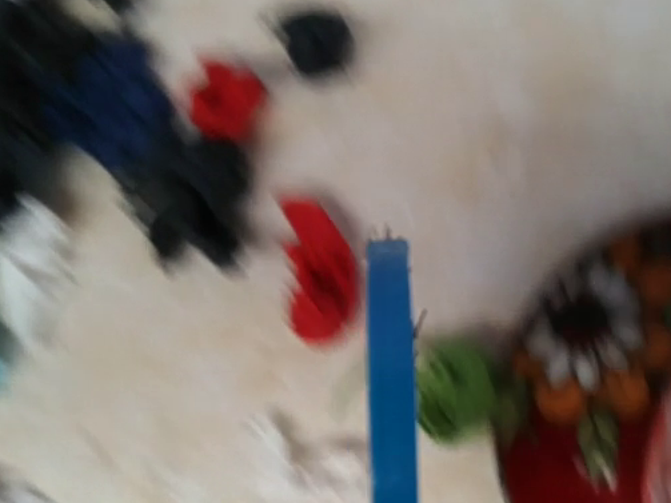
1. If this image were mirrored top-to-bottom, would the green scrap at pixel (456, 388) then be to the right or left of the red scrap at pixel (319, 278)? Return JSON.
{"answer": "right"}
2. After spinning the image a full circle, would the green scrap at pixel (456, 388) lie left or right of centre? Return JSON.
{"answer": "right"}
